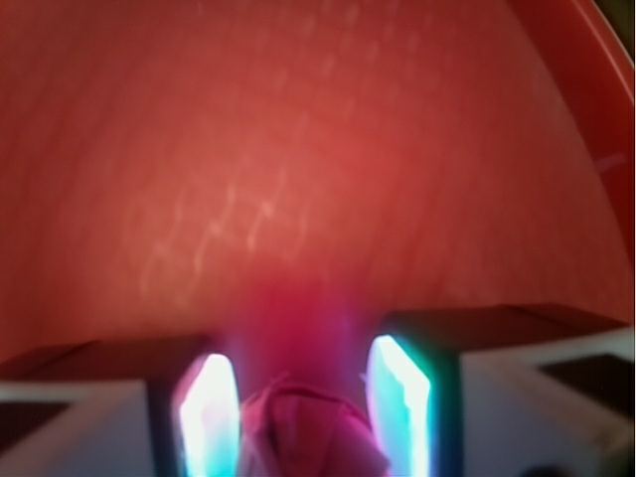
Input: Range to pixel x=379, y=301? Round it. Answer in a sentence.
Output: The depth is 7 cm.
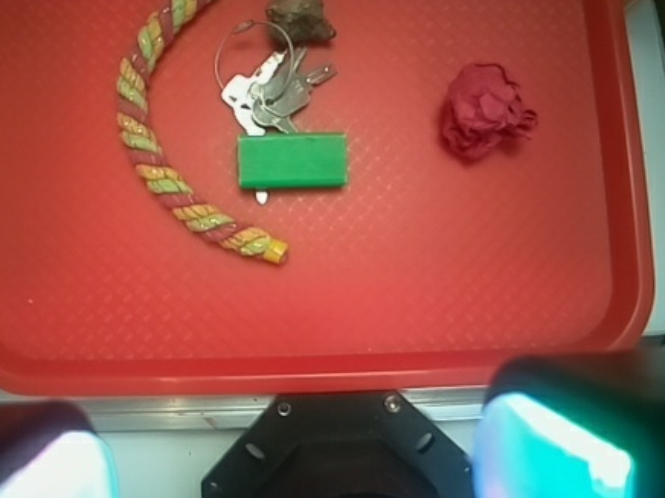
Input: Range to pixel x=531, y=229? Round it. Answer in a sentence.
Output: The depth is 31 cm.
